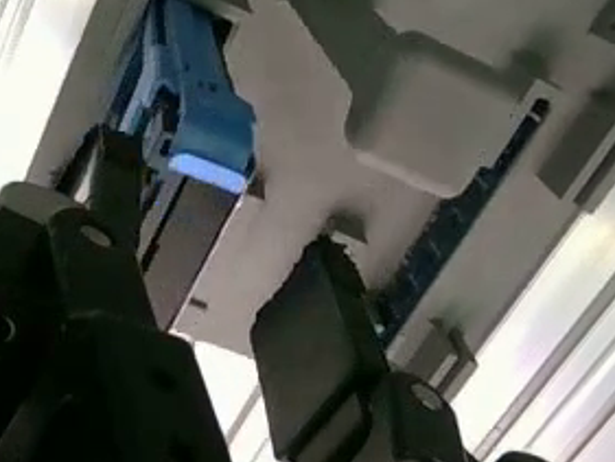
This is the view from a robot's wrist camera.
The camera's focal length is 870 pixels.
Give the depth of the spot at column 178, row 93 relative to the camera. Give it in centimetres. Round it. I'd estimate 19 centimetres.
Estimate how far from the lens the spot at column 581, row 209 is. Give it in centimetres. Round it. Estimated at 35 centimetres.
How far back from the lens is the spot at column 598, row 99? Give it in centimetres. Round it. The camera is 36 centimetres from the spot at column 598, row 99.
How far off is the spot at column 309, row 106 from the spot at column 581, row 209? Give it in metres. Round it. About 0.11 metres, straight-line.
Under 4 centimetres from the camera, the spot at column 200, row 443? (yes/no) No.
